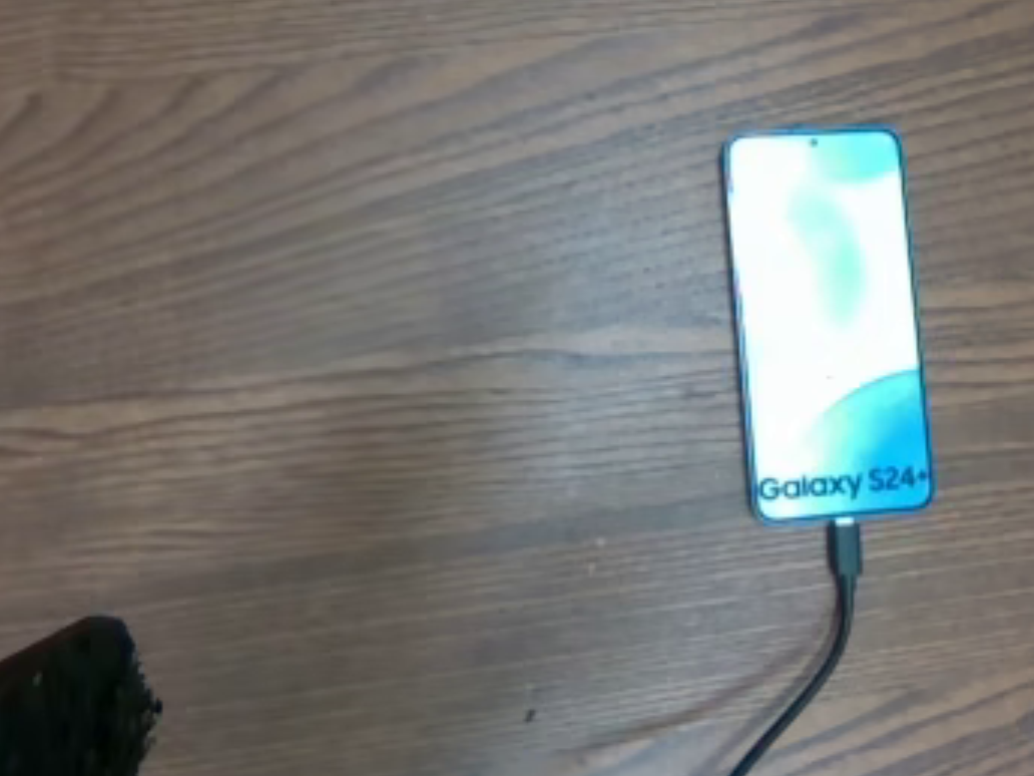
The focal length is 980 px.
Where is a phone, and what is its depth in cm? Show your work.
Pixel: (816, 181)
Edges: (812, 135), (844, 515)
Apparent size = √((844 − 812)² + (515 − 135)²) = 381 px
Real size ≈ 15.5 cm
Distance = focal length × real size ÷ apparent size = 980 × 15.5 ÷ 381 = 39.9 cm
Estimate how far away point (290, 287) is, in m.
0.382
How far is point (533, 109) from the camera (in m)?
0.399
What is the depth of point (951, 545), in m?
0.404
